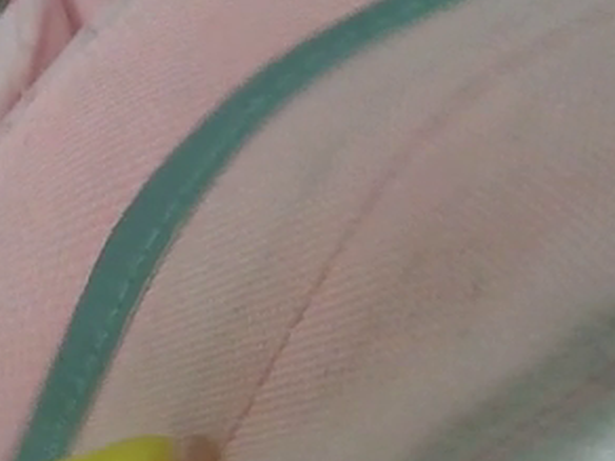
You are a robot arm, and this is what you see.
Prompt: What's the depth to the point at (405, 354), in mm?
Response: About 81 mm from the camera.

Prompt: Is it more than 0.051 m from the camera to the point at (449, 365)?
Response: yes

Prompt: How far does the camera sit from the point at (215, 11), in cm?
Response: Roughly 17 cm.

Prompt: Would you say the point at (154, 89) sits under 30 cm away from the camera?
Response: yes

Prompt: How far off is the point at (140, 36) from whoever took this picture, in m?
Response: It's roughly 0.17 m from the lens.

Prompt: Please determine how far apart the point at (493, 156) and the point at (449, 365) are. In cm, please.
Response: Roughly 3 cm.

